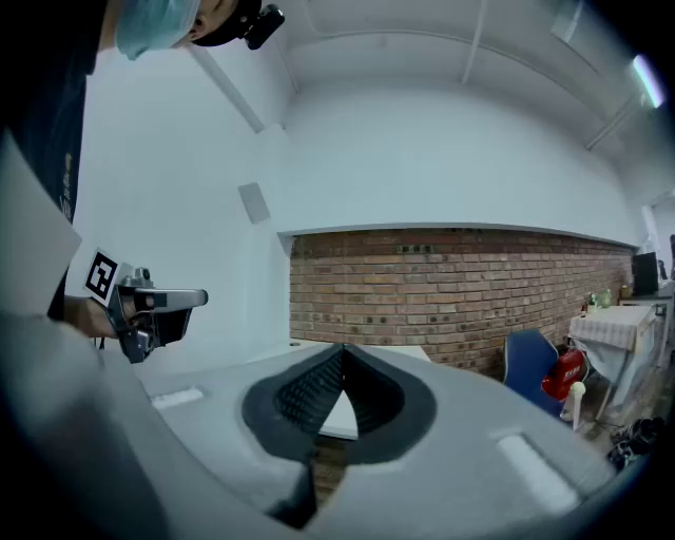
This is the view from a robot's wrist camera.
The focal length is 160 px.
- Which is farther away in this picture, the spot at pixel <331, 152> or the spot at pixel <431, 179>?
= spot at pixel <331, 152>
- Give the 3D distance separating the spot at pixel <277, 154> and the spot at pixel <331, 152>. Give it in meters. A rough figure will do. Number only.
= 0.40
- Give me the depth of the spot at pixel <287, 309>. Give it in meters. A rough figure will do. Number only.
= 0.99
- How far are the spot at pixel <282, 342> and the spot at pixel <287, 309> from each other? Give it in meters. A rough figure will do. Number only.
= 0.21
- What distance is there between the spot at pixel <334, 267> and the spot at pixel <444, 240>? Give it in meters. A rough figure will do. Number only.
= 0.70
